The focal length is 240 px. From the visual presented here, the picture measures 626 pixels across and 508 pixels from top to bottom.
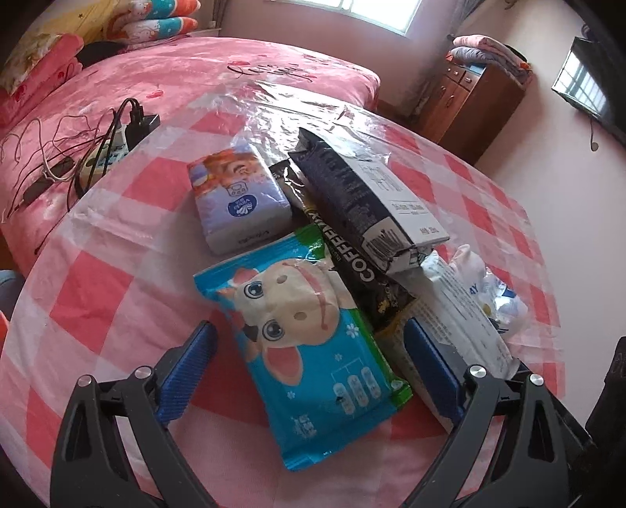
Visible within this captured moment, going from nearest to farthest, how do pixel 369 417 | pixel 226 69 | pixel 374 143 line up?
pixel 369 417, pixel 374 143, pixel 226 69

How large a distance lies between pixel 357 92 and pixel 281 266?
869 millimetres

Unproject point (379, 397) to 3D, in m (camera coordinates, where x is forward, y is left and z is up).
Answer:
(0.096, -0.033, -0.067)

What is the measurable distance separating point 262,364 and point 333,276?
0.054 m

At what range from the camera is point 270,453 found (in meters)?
0.088

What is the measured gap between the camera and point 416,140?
1.068ft

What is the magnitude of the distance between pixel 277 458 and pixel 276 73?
0.873 m

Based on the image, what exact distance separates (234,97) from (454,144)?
1474 mm

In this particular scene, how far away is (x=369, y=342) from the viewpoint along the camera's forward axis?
0.106m

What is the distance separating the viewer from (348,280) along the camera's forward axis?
0.428 feet

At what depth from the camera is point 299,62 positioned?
805mm

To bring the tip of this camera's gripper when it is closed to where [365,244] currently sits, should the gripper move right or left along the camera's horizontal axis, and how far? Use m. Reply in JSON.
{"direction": "right", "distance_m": 0.030}

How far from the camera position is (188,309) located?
11.9cm

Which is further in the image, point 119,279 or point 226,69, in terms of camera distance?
point 226,69

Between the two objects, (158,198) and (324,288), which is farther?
(158,198)

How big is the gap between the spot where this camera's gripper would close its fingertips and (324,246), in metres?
0.041

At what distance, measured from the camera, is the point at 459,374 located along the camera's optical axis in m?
0.064

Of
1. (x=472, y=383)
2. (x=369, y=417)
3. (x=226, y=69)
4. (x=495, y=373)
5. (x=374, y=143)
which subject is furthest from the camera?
(x=226, y=69)

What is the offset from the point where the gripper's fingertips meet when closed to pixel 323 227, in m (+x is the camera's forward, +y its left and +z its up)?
(0.010, -0.008, 0.051)

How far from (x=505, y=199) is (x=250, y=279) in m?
0.469

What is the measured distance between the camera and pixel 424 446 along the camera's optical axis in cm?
10.2

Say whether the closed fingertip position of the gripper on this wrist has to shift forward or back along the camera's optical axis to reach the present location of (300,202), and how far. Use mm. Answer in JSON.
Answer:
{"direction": "forward", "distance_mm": 20}

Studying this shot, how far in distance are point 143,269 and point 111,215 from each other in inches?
2.41

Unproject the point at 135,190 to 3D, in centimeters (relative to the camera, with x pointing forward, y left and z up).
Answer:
(15.0, 13.9, 5.2)

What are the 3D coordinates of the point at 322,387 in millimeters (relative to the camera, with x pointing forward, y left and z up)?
(92, -5, -57)

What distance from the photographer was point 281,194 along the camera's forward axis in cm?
14.4
